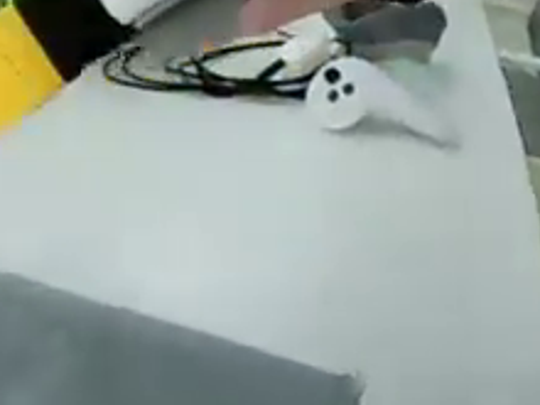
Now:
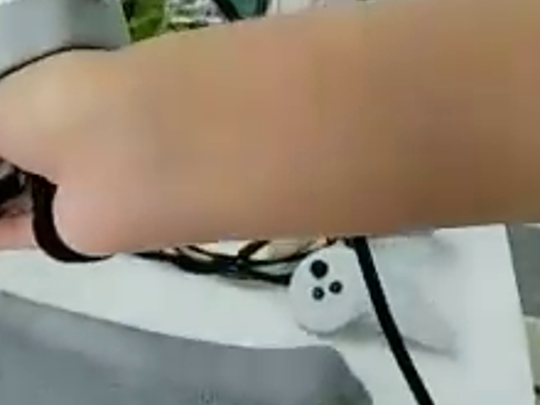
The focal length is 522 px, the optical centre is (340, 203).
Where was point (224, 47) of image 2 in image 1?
moved
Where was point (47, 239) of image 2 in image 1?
moved
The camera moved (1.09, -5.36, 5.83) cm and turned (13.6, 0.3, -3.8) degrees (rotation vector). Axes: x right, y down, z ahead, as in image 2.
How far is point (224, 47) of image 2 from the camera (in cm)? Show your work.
In image 1: it moved, so can't triangulate
Depth by eye: about 10.3 cm
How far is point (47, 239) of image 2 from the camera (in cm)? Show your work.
In image 1: it moved, so can't triangulate
Depth by eye: about 15.4 cm
